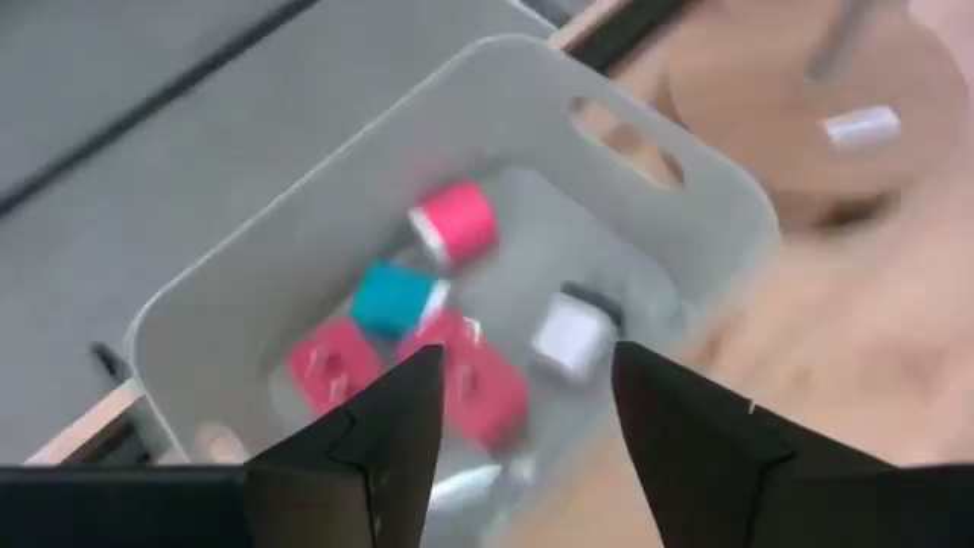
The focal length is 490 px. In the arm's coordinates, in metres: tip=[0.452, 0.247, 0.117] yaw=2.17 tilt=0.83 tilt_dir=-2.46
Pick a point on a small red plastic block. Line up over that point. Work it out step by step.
Small red plastic block: at (332, 360)
Spot straight below the gripper: (540, 450)
Error right in the picture ≈ -0.079 m
Error up in the picture ≈ 0.026 m
Picture right, in the arm's axes = (cos(yaw), sin(yaw)) = (cos(2.17), sin(2.17)) = (-0.564, 0.826)
Picture up, in the arm's axes = (-sin(yaw), cos(yaw)) = (-0.826, -0.564)
Move = error right × picture right + error up × picture up = -0.079 × (-0.564, 0.826) + 0.026 × (-0.826, -0.564) = (0.023, -0.080) m
Target = tip + move = (0.452, 0.247) + (0.023, -0.080) = (0.475, 0.167) m
Length of the move = √(0.023² + (-0.080)²) = 0.083 m
Already lined up (within 0.02 m)? 0.083 ≥ 0.02, so no
